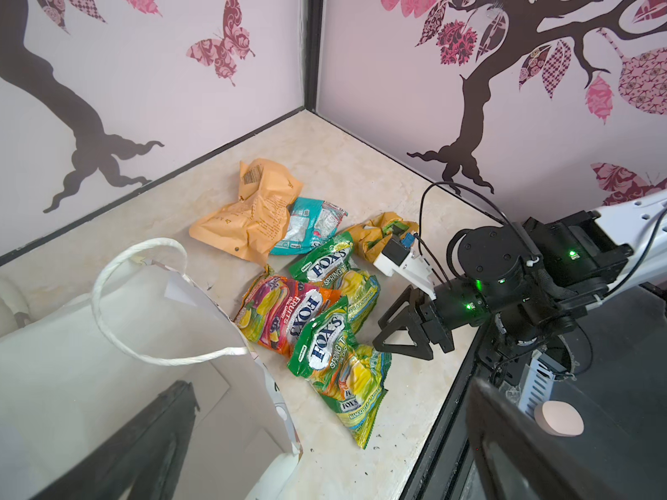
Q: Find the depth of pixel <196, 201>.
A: I'd estimate 0.618 meters.
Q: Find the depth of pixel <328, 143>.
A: I'd estimate 0.795 meters.
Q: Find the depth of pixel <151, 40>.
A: I'd estimate 0.520 meters.
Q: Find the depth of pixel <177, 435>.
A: I'd estimate 0.087 meters.
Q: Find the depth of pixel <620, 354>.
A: I'd estimate 0.516 meters.
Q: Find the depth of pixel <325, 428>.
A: I'd estimate 0.412 meters.
